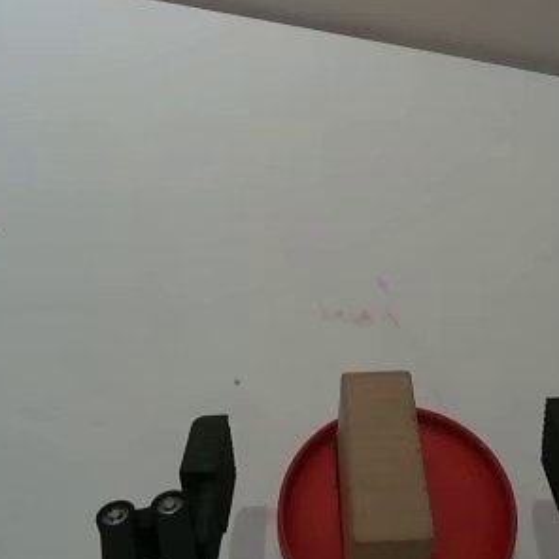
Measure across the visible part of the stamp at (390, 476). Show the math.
True size ≈ 2.1 cm
Endpoints: (341, 479), (426, 474)
Size in the image = sqrt((426 - 341)^2 + (479 - 474)^2) = 85 px
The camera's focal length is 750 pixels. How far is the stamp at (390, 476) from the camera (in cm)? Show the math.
Depth = focal length * true size / size in the image = 750 * 2.1 / 85 = 18.5 cm
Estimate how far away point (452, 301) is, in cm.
28.3
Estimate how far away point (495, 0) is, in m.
0.382
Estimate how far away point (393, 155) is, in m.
0.336
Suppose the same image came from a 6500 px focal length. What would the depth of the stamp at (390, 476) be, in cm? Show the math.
Depth = focal length * true size / size in the image = 6500 * 2.1 / 85 = 160.6 cm
